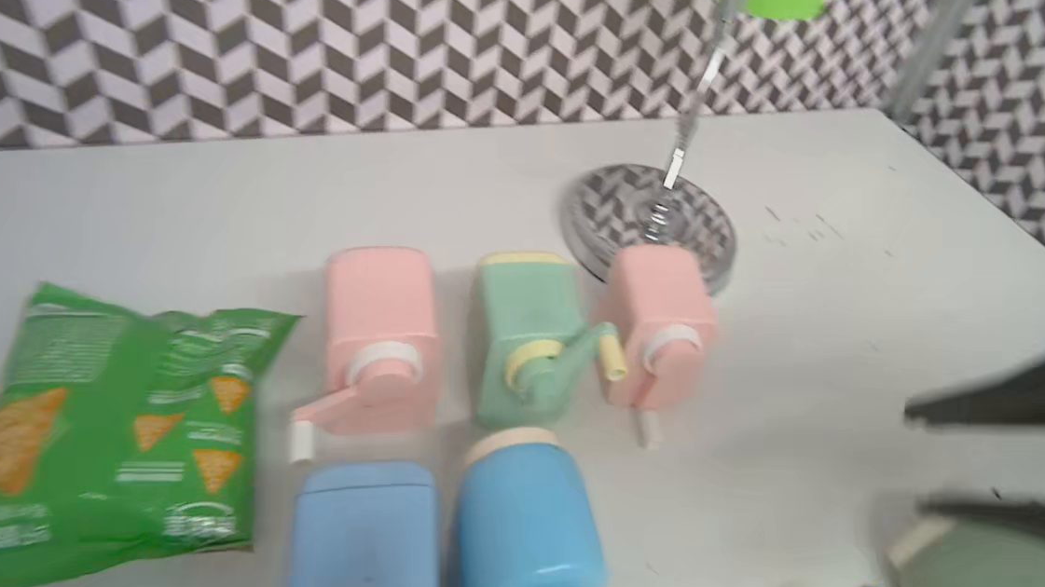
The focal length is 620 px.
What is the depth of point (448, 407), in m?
0.38
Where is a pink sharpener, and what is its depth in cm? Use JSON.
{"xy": [385, 352], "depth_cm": 30.8}
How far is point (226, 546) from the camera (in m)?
0.28
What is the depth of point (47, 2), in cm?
42.7
